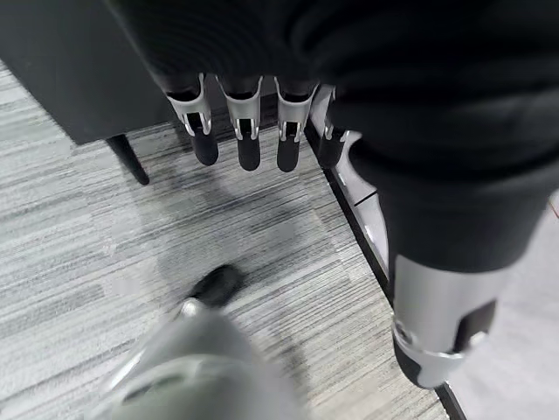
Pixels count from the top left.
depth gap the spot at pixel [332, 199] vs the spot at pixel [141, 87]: 385 mm.
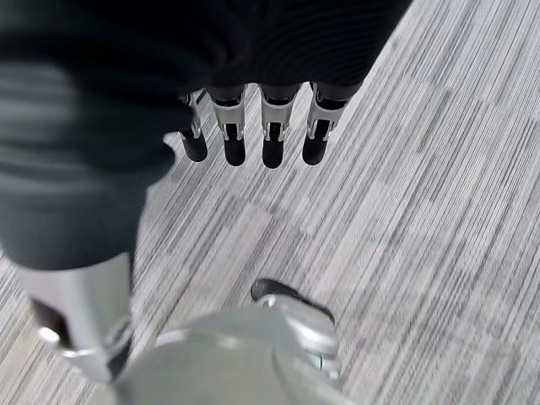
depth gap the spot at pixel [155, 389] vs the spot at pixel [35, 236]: 137 mm.
